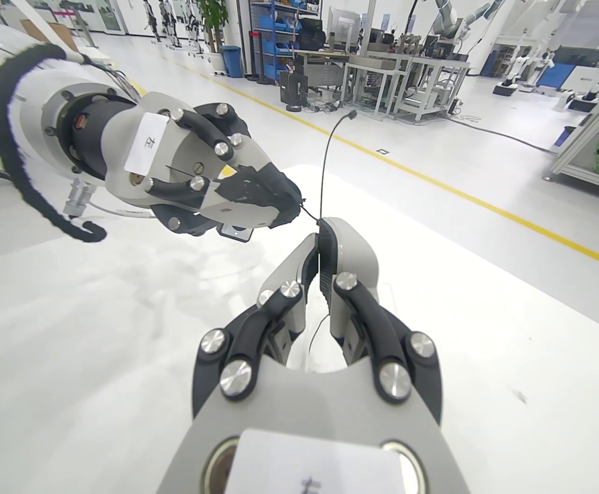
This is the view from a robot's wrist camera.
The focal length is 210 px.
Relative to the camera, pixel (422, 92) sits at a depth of 3.25 meters.
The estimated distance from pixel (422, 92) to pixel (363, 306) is 4.19 meters.
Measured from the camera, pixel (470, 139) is 3.00 meters away.
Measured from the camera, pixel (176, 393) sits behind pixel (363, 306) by 0.11 meters.
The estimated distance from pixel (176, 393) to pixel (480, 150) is 3.58 meters.
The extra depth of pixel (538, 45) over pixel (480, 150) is 1.31 meters.
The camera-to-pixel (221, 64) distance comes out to 4.56 meters.
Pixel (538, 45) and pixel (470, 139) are 3.28 meters apart.
